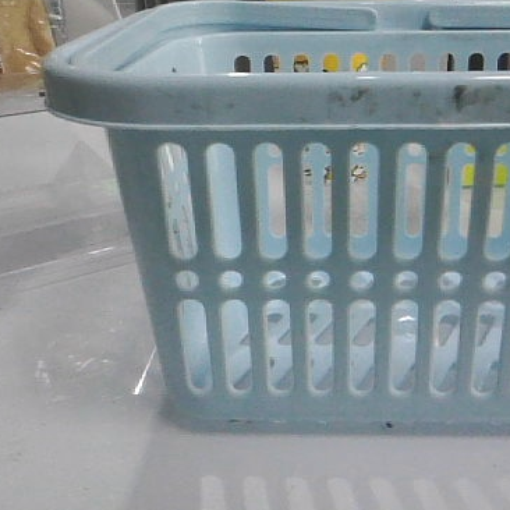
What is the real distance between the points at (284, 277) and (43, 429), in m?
0.15
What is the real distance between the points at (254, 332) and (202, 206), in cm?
6.5
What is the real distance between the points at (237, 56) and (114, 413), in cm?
23.2
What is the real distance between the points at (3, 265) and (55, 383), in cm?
16.3
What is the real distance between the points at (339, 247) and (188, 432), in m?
0.13
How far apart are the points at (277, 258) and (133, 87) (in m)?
0.09
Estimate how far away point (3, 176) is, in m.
0.68
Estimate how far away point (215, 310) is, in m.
0.30
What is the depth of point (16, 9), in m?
0.54
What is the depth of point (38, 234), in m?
0.55
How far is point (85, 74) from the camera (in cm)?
24.7
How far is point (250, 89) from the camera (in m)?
0.24
